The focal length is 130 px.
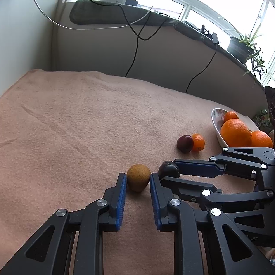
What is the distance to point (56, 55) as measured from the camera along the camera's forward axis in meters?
0.31

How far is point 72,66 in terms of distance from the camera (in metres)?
0.35

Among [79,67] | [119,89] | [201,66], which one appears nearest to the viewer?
[119,89]

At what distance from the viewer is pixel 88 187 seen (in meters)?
0.11

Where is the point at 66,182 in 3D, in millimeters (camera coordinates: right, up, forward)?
(-67, -42, 108)

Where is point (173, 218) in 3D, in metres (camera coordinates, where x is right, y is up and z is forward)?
(0.021, -0.047, 0.066)

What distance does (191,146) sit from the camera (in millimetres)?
176

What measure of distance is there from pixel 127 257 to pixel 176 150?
0.14 meters

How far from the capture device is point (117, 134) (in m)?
0.17

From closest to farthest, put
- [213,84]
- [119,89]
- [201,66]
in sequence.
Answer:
[119,89] < [201,66] < [213,84]

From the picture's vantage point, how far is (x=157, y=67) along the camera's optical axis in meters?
0.40

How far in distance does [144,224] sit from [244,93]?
0.77 meters

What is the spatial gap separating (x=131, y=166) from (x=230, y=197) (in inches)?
3.75

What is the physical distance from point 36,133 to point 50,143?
0.091 feet

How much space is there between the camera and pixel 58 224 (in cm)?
5.1

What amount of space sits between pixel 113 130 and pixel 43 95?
0.14m

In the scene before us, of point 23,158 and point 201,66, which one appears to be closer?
point 23,158

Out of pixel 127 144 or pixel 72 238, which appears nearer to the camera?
pixel 72 238

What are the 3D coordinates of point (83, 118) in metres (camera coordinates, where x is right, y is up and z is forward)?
(-0.071, 0.025, 0.169)

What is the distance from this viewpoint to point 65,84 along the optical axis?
0.681 ft

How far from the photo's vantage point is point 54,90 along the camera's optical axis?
7.50 inches

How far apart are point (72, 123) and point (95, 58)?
29.9cm

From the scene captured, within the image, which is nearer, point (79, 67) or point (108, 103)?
point (108, 103)
